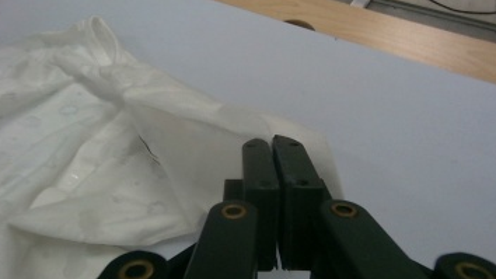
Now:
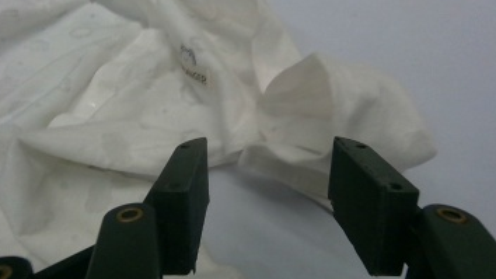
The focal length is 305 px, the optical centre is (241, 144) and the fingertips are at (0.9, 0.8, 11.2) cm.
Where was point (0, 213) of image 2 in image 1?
out of view
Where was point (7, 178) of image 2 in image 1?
out of view
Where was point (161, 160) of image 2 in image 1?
[129, 233]
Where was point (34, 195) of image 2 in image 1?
[19, 266]
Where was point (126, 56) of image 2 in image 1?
[106, 134]
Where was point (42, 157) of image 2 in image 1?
[28, 234]
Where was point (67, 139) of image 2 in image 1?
[49, 219]
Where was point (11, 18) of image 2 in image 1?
[9, 100]
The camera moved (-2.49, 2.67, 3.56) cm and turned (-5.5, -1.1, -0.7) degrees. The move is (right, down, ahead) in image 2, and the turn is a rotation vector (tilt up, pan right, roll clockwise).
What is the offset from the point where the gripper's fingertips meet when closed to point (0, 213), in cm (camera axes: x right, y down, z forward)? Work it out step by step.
Same point in image 1: out of view, so can't triangulate
Estimated depth ≈ 14.3 cm
Right of the camera = (x - centre x) · depth / focal length = (0 - 241) · 14.3 / 305 = -11.3 cm
Down from the camera = (y - centre y) · depth / focal length = (213 - 144) · 14.3 / 305 = 3.2 cm
From the fingertips = (right, down, depth) - fingertips = (-11.3, 3.2, 14.3) - (0.9, 0.8, 11.2) = (-12.2, 2.4, 3.1) cm
If I closed now, would that point be between the fingertips? no
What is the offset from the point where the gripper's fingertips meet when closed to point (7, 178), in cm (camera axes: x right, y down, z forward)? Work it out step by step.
Same point in image 1: out of view, so can't triangulate
Estimated depth ≈ 14.0 cm
Right of the camera = (x - centre x) · depth / focal length = (7 - 241) · 14.0 / 305 = -10.7 cm
Down from the camera = (y - centre y) · depth / focal length = (178 - 144) · 14.0 / 305 = 1.6 cm
From the fingertips = (right, down, depth) - fingertips = (-10.7, 1.6, 14.0) - (0.9, 0.8, 11.2) = (-11.6, 0.8, 2.8) cm
If I closed now, would that point be between the fingertips? no
